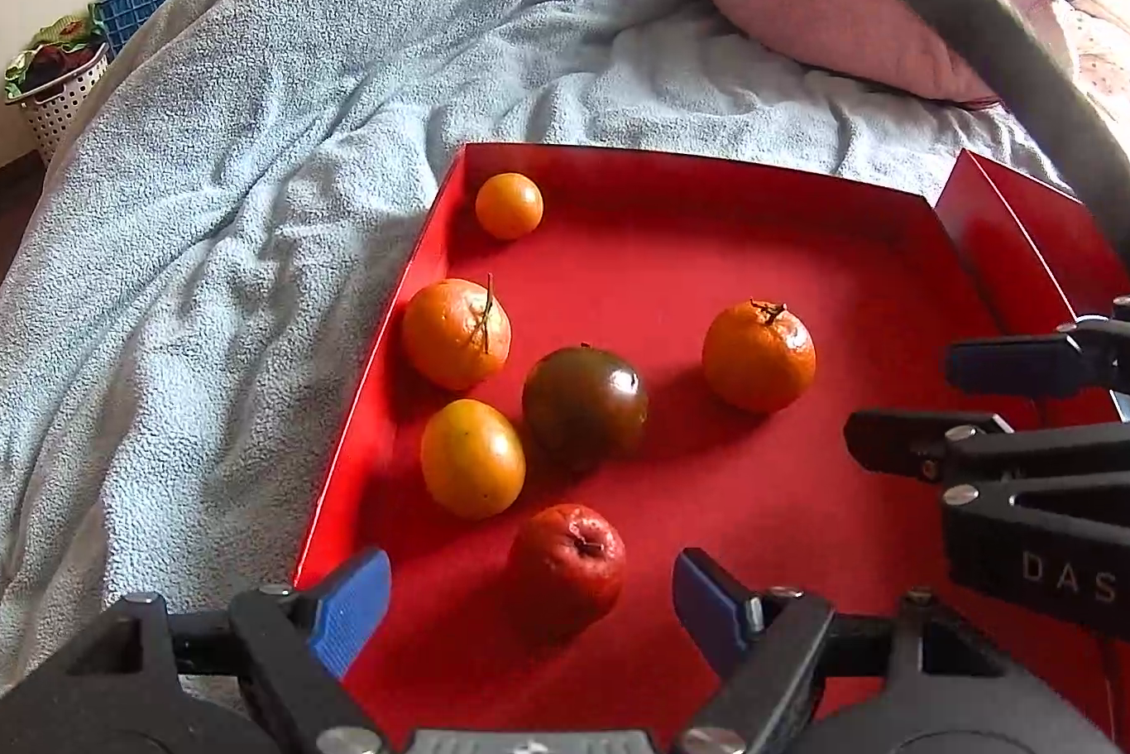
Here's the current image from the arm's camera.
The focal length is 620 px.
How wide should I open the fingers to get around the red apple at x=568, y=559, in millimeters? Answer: About 32 millimeters.
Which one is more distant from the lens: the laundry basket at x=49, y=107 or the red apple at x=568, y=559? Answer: The laundry basket.
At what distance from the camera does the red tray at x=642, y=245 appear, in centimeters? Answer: About 27.4 centimeters.
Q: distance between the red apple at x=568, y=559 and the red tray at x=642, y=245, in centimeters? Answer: About 17.1 centimeters.
